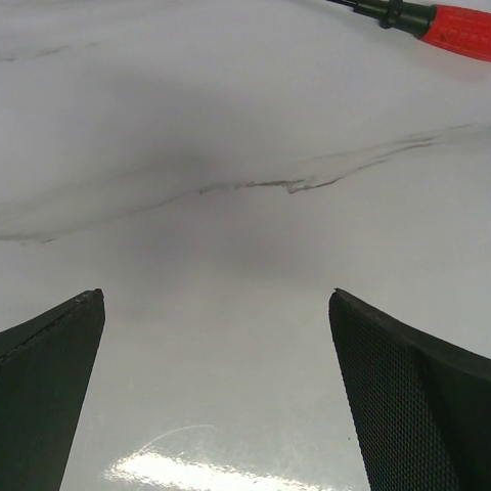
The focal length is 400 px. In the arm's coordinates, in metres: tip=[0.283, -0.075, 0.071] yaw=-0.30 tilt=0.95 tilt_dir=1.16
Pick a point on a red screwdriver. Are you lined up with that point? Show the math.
Red screwdriver: pixel (485, 36)
Where the gripper would land, going straight down: (186, 288)
Offset right in the image ≈ 0.164 m
Offset up in the image ≈ 0.139 m
Image right, in the arm's axes = (cos(yaw), sin(yaw)) = (cos(-0.30), sin(-0.30)) = (0.955, -0.296)
Image up, in the arm's axes = (-sin(yaw), cos(yaw)) = (0.296, 0.955)
Move = offset right · image right + offset up · image up = 0.164 · (0.955, -0.296) + 0.139 · (0.296, 0.955) = (0.198, 0.084) m
Goal = tip + move = (0.283, -0.075) + (0.198, 0.084) = (0.481, 0.009) m
Distance to move = √(0.198² + 0.084²) = 0.215 m
Lined up (within 0.02 m)? 0.215 ≥ 0.02, so no
